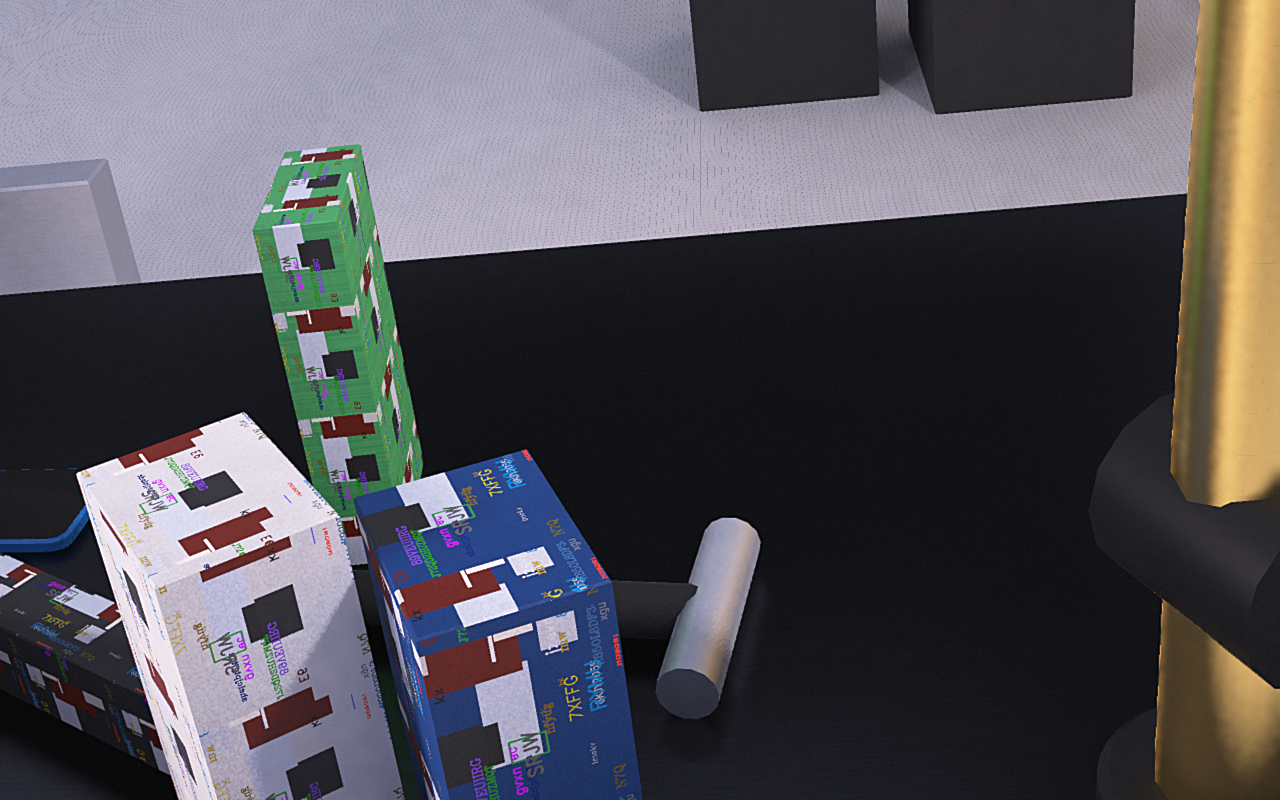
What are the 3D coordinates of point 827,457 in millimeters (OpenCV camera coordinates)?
(96, 29, 897)

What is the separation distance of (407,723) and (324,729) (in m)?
0.049

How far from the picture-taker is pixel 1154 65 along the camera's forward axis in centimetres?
307.8

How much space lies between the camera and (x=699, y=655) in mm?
727

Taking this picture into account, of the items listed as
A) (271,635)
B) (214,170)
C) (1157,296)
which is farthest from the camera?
(214,170)

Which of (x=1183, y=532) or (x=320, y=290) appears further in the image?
(x=320, y=290)

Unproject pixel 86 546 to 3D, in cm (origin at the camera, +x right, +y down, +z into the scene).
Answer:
(-28.3, 7.5, 90.0)

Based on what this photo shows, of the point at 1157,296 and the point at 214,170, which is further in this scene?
the point at 214,170

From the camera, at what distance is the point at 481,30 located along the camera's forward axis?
3.670 metres

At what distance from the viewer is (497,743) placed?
0.573 meters

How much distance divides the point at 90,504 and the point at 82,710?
0.175 m

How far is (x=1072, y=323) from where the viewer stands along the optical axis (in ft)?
3.254

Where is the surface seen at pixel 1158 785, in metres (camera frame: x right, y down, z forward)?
(0.183, 0.136, 0.621)

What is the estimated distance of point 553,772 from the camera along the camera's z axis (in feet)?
1.926

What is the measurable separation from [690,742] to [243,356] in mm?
466

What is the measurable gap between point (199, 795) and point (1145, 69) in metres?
2.737

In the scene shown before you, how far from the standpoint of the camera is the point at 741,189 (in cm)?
280.2

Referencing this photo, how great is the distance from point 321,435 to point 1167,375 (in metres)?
0.443

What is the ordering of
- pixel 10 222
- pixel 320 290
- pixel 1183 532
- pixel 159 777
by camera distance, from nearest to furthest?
pixel 1183 532 → pixel 159 777 → pixel 320 290 → pixel 10 222

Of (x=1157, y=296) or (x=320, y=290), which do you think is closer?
(x=320, y=290)

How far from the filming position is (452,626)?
0.548 meters

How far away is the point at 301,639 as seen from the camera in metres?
0.593

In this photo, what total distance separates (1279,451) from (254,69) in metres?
3.309
